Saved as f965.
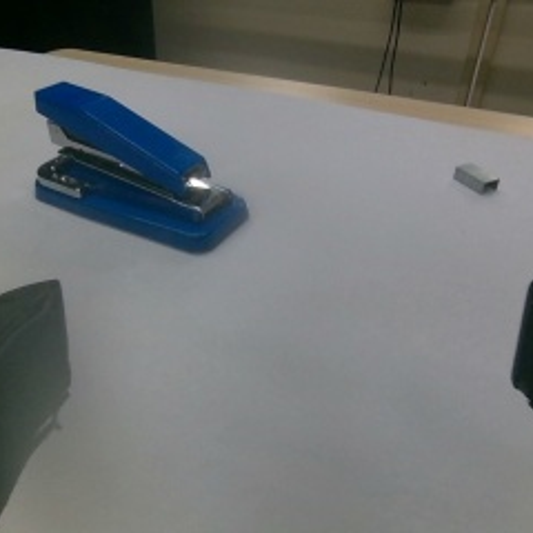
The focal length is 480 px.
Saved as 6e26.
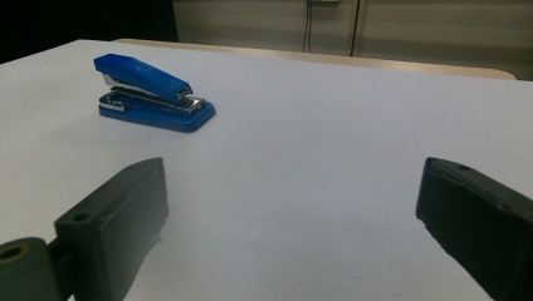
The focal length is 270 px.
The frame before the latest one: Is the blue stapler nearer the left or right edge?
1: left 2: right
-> 1
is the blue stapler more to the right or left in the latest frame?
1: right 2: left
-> 2
